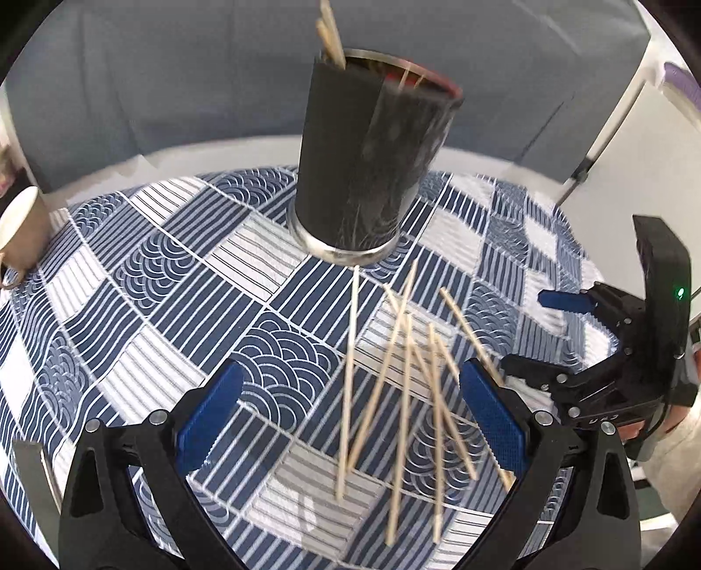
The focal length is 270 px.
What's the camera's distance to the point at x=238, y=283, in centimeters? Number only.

21.2

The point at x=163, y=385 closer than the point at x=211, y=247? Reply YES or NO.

YES

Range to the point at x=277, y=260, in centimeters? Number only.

23.1

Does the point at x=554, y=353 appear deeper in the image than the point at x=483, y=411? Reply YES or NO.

YES

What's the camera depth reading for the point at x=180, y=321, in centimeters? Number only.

18.3

